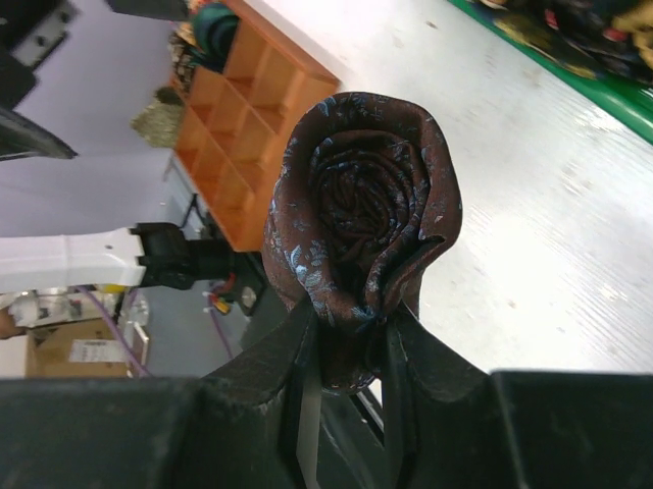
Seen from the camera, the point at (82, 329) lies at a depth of 119.1 centimeters.
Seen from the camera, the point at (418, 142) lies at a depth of 13.7 centimeters.
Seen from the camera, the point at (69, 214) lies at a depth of 84.9 centimeters.
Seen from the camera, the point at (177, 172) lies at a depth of 85.9 centimeters.
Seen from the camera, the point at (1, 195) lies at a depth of 76.3 centimeters.
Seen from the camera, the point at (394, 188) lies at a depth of 13.2 centimeters.
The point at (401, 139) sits 13.7 centimeters from the camera.
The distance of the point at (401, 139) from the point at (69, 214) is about 86.7 centimeters.
